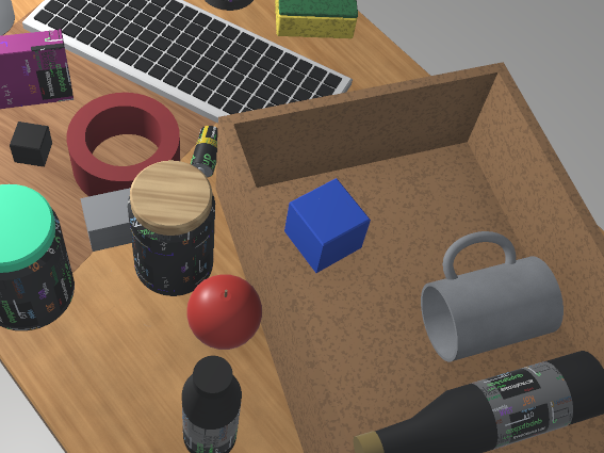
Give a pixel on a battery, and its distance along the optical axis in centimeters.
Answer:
(206, 150), 89.9 centimeters

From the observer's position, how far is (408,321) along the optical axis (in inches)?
33.34

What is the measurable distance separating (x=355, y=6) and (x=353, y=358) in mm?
427

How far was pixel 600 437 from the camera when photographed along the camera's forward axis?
805 mm

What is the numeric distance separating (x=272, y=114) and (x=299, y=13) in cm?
23.2

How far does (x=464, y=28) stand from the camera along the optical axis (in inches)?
93.34

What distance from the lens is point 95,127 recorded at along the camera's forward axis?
89.2cm

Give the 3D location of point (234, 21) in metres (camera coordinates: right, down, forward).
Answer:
(-0.080, -0.244, 1.034)

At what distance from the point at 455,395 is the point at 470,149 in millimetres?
320

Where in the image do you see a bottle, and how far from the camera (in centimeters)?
(494, 411), 74.4 centimeters

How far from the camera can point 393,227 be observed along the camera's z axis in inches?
35.50

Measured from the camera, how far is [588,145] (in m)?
2.199

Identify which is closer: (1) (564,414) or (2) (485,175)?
(1) (564,414)

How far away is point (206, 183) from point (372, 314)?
0.708ft

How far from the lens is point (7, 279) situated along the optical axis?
71.2cm

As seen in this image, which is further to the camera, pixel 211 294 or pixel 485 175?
pixel 485 175

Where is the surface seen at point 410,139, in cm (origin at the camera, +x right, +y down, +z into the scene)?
(11.6, -9.4, 92.7)

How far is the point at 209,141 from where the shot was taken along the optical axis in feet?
2.971
